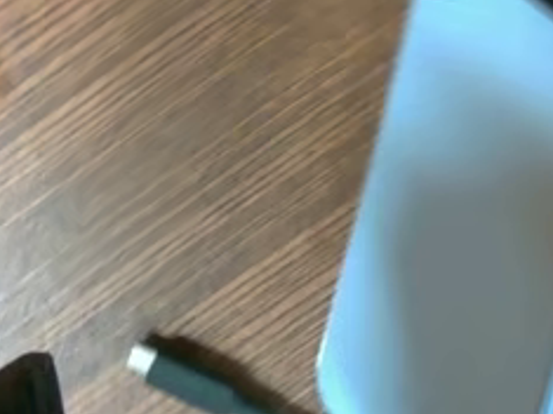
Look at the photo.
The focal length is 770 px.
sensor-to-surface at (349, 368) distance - 16cm
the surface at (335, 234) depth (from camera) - 21cm
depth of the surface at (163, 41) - 20cm
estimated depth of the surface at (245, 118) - 20cm
